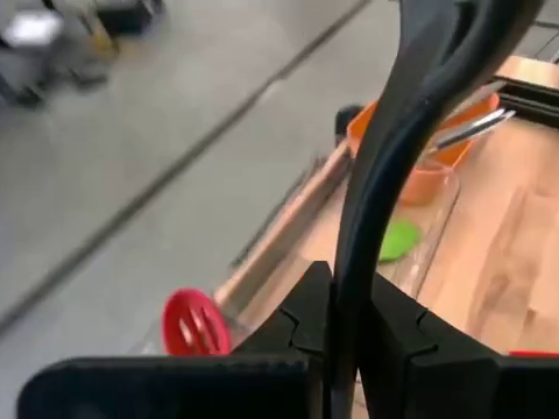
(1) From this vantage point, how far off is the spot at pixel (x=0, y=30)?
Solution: 2.73 m
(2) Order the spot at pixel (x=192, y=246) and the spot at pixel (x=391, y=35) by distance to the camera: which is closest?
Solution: the spot at pixel (x=192, y=246)
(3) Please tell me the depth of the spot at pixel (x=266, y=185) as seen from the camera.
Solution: 1.74 m
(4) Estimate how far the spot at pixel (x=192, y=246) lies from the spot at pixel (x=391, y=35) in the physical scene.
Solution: 1.84 m
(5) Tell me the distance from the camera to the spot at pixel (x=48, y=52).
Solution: 2.64 m
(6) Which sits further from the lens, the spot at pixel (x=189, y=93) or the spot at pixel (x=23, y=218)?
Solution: the spot at pixel (x=189, y=93)
